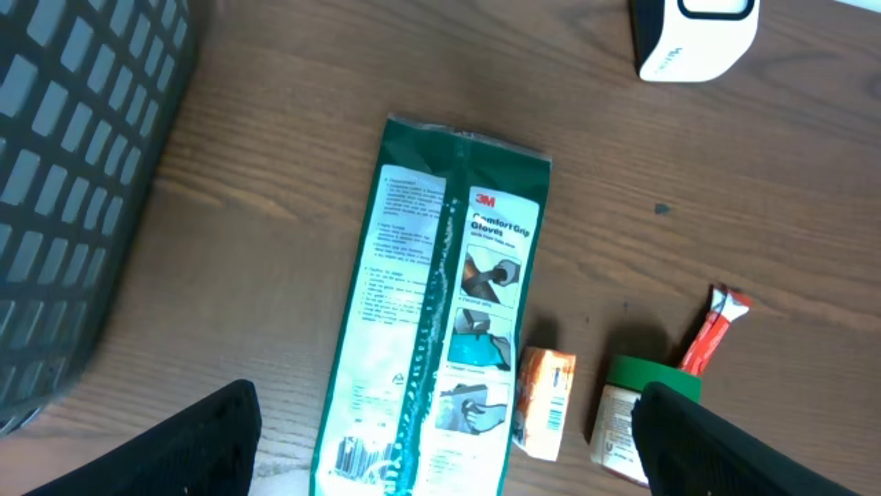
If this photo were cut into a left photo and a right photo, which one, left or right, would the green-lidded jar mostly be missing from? Left.
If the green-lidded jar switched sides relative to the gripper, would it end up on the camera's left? Yes.
